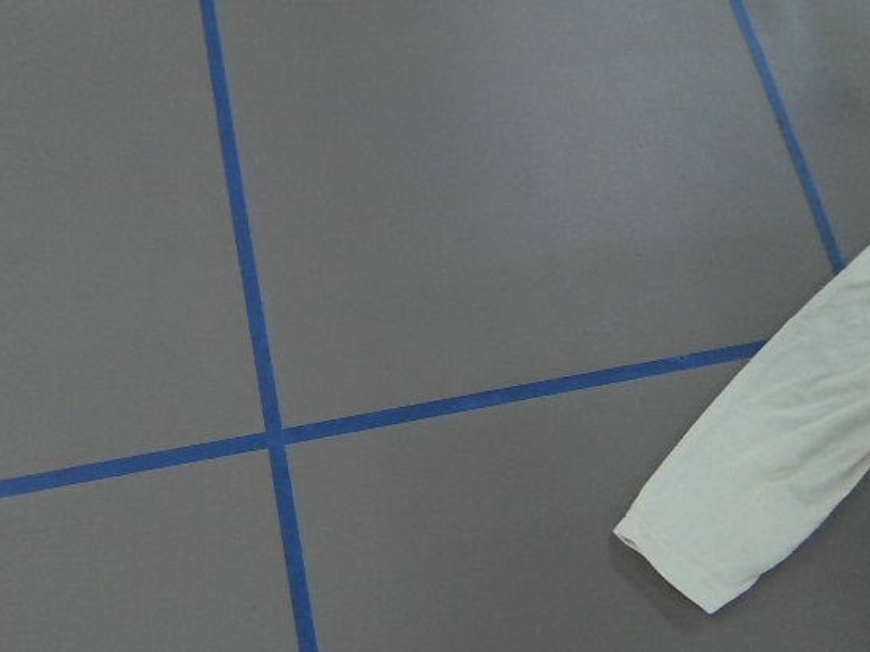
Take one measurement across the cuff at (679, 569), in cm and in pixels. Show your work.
Physical size ≈ 8.0 cm
Endpoints: (613, 530), (730, 600)
Size in the image = √((730 - 613)² + (600 - 530)²) = 136 px
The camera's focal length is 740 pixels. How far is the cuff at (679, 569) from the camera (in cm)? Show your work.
Depth = focal length × physical size / size in the image = 740 × 8.0 / 136 = 43.5 cm
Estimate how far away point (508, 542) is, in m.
0.44
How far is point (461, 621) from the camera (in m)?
0.42
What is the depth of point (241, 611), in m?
0.41
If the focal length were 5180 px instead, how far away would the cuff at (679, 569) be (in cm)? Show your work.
Depth = focal length × physical size / size in the image = 5180 × 8.0 / 136 = 304.7 cm
